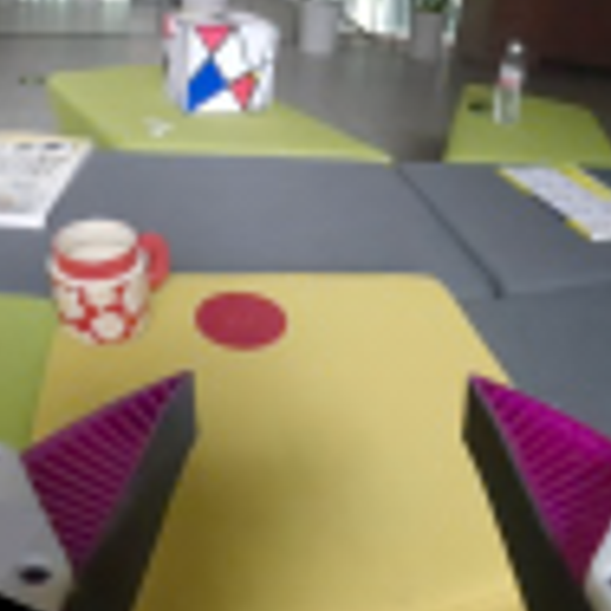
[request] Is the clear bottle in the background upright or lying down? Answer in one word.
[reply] Upright
[request] In this picture, how far from the camera is the red round coaster at pixel [243, 315]?
[reply] roughly 56.9 cm
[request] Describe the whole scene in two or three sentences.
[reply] Two gripper fingers with magenta ribbed sides reach over a yellow surface that has a flat red disc and a red and white mug on it. Beyond it are grey surfaces with printed papers at the left and right. In the background are green surfaces, one with a white box with colourful geometric shapes and another with a clear bottle.
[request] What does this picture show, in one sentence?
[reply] A view from a gripper facing a yellow surface with a patterned mug and a red disc, with grey and green surfaces behind.
[request] Measure the surface at [217, 100] to the surface at [211, 406], straight line.
[reply] roughly 92.7 cm
[request] What's the distance between the red round coaster at pixel [243, 315] and the surface at [87, 55]?
[reply] roughly 373.2 cm
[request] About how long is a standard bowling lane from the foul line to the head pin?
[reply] About 18 metres (60 feet)
